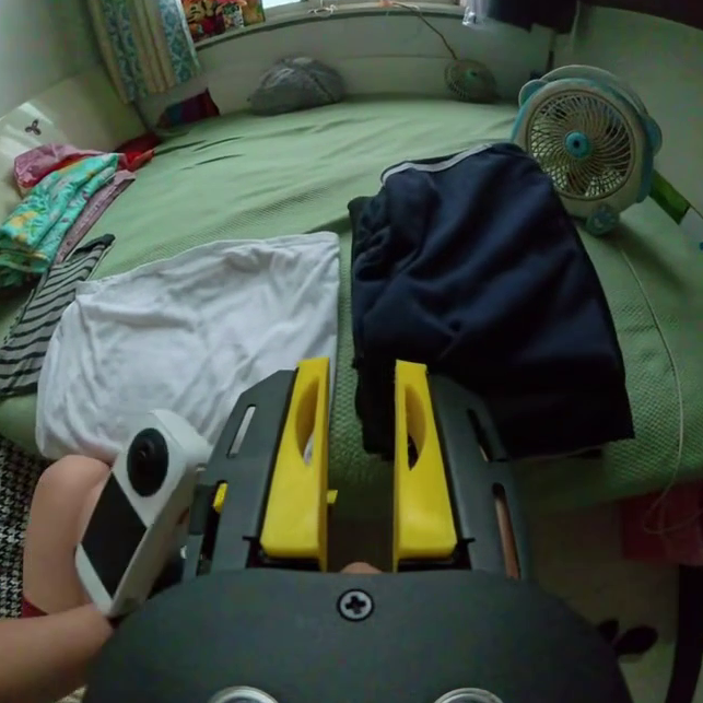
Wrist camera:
Which has the lower depth value, the white t-shirt at (188, 334) or the spot at pixel (524, 481)? spot at pixel (524, 481)
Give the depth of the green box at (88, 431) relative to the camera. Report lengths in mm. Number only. not in this picture
Is the spot at pixel (526, 610) more remote from the camera than the spot at pixel (283, 312)? no
What's the distance from my viewpoint to the spot at pixel (129, 273)? Report lengths in mm. Number only. 526
Estimate the camera's range to the small fan at (587, 136). Report lengths in mm. Number only. 369
